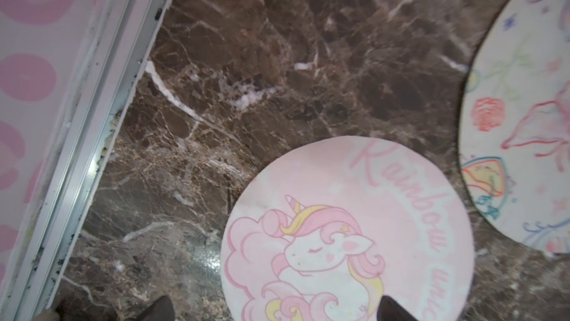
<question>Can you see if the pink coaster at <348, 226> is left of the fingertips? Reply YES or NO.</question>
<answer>NO</answer>
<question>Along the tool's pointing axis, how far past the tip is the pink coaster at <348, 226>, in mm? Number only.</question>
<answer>57</answer>
